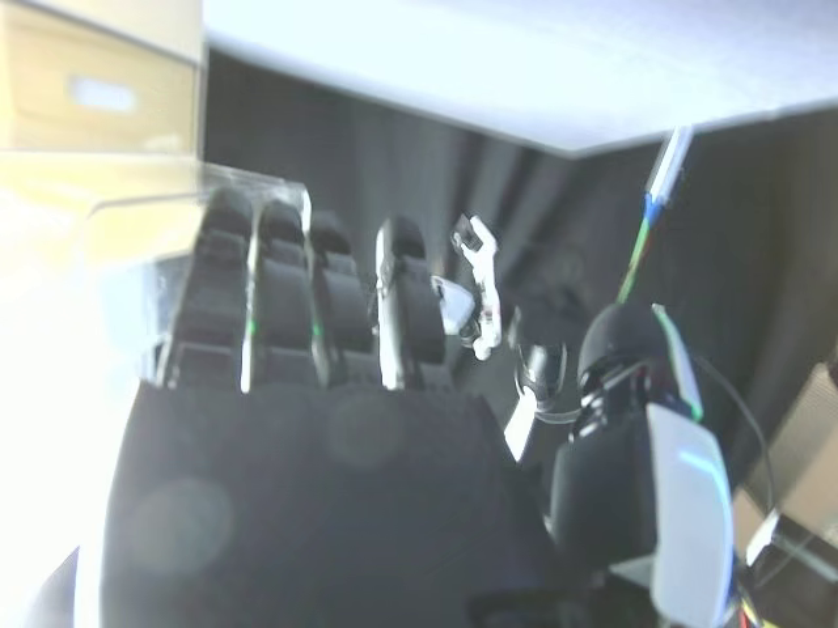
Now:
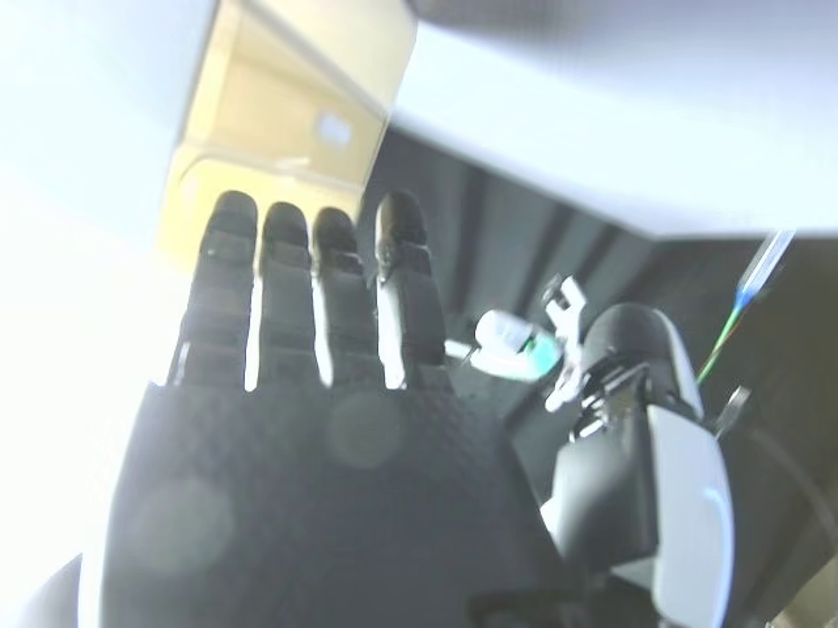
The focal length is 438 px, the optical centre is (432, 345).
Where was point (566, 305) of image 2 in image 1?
[478, 245]
